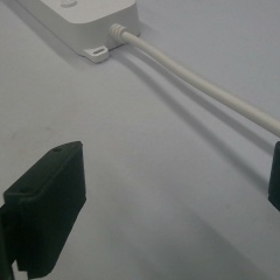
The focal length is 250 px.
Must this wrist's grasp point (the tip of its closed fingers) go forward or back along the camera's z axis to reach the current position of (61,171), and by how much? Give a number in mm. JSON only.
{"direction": "back", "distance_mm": 35}

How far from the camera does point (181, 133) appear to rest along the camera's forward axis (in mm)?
167

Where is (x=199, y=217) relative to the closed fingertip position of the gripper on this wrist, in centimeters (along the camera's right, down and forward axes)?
(1.8, 3.4, 1.8)

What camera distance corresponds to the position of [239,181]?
0.141 meters

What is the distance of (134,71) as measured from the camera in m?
0.212

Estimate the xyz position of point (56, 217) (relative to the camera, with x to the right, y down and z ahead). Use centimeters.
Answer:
(-2.4, 2.2, 7.3)

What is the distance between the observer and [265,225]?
0.125 m

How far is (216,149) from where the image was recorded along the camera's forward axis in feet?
0.513

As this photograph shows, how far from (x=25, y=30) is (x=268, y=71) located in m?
0.245

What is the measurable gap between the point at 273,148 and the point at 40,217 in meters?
0.140

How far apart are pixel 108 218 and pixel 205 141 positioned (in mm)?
76

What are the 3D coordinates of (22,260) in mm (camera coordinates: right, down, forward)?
(-30, 31, 66)

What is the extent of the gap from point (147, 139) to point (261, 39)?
0.156 meters

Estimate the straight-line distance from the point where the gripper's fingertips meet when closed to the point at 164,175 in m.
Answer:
0.039

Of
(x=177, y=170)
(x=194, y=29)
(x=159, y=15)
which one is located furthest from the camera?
(x=159, y=15)

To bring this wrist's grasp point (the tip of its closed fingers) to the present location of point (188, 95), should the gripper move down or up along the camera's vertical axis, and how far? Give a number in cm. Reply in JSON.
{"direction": "up", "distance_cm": 4.0}

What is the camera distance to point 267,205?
13.1 cm

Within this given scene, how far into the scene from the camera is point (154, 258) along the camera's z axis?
12.0 centimetres

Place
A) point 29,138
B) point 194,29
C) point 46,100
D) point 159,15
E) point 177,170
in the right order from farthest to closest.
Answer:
point 159,15
point 194,29
point 46,100
point 29,138
point 177,170

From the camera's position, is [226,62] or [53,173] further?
[226,62]

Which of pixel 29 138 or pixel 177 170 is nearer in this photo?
pixel 177 170

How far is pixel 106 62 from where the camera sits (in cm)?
22.4

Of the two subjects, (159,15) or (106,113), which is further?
(159,15)

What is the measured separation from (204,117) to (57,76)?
0.418 feet

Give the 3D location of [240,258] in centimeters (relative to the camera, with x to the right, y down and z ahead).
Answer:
(4.7, 5.5, 11.6)

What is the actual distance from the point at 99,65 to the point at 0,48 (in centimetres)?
11.0

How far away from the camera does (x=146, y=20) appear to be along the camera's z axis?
10.49 inches
